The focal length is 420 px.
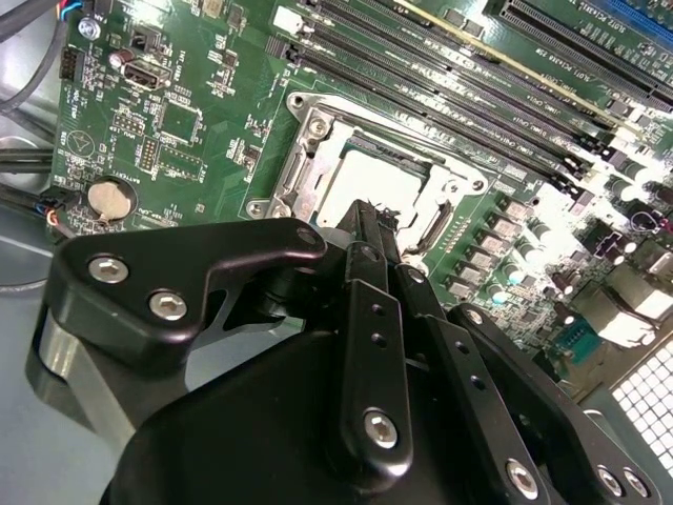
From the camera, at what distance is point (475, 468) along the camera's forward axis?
0.068m

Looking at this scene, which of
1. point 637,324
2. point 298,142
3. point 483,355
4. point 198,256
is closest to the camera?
point 198,256

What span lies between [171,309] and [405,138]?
144 mm

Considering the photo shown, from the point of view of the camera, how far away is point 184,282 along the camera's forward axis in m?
0.078

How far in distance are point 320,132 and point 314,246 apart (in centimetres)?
8.9

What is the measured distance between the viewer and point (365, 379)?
0.073 meters

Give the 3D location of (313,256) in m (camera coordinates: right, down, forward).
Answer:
(-0.005, 0.001, 0.107)

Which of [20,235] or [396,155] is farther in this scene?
[20,235]

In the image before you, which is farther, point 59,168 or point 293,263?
point 59,168

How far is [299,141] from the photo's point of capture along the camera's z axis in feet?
0.611

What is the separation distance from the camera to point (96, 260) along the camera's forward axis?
0.241 feet

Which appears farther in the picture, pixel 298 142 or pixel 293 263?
pixel 298 142

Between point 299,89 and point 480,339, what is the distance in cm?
12.8

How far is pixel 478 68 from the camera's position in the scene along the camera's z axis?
0.172 m

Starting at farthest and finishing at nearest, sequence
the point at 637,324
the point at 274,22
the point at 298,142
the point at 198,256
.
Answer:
1. the point at 637,324
2. the point at 298,142
3. the point at 274,22
4. the point at 198,256

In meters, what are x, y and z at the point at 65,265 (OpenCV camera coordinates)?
(-0.045, 0.003, 0.069)

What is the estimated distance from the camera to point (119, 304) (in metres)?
0.068

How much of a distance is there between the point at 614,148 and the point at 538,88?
4.1 cm

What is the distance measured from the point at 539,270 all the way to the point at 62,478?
23.2cm

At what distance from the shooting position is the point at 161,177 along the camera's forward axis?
199mm

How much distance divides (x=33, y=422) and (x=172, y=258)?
0.385 feet

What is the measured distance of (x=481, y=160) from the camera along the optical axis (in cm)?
19.4

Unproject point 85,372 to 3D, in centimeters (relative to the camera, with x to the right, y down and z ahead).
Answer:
(-4.2, 2.1, 7.0)
